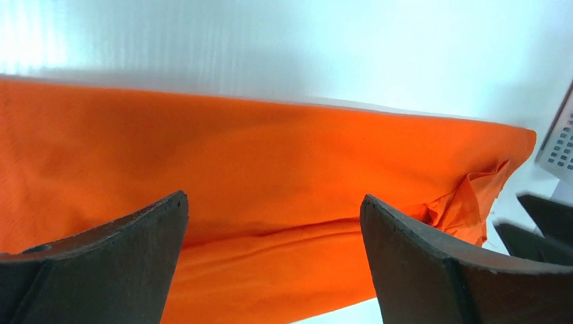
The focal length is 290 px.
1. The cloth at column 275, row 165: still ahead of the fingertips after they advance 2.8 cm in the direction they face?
yes
